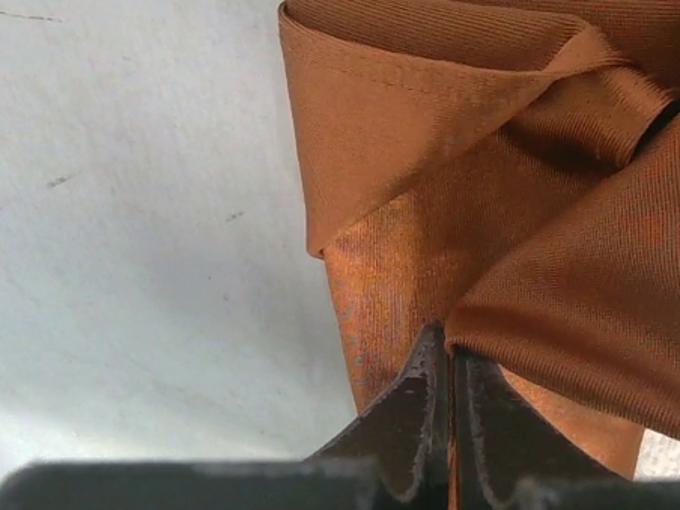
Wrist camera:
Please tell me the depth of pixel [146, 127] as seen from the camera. 0.187 meters
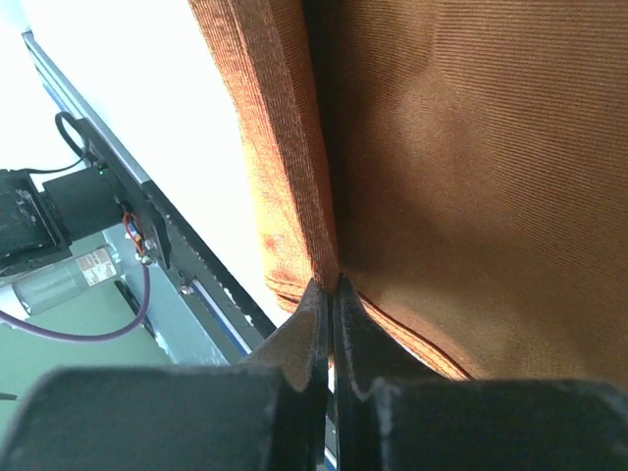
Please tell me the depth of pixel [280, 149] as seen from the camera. 0.112 meters
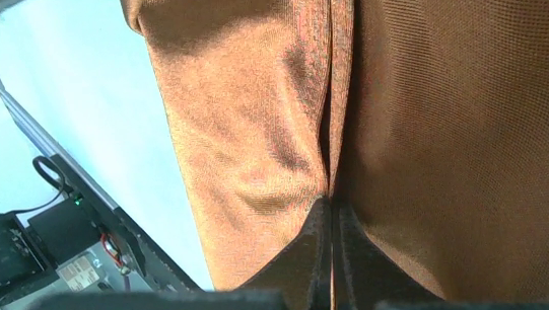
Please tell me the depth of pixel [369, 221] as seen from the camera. 0.133 meters
